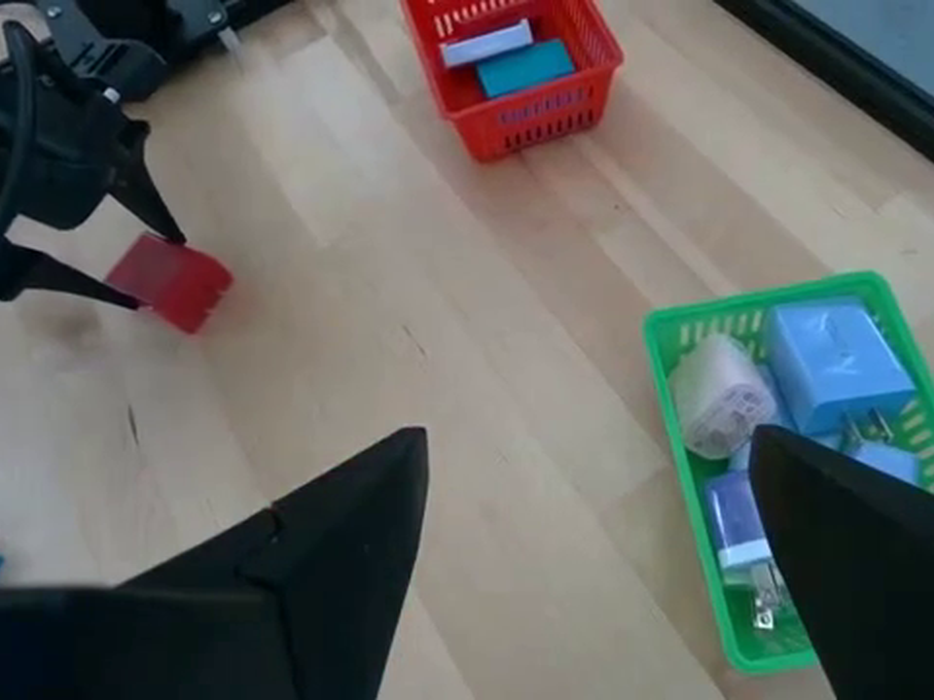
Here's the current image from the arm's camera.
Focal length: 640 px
1. If you read the photo like a line of Hebrew text, does the pale blue block @ (841, 376) come before or after the middle?
before
2. For someone standing across from the camera and looking straight back at it, is the pale blue block @ (841, 376) to the left or right of the red block @ (162, 273)?
left
3. In the camera's view, which way, right or left, should the red block @ (162, 273) be pushed to move it away from the gripper?
left
4. Which side of the green basket @ (763, 652) would you tap to send it away from the middle of the picture, left or right?
left
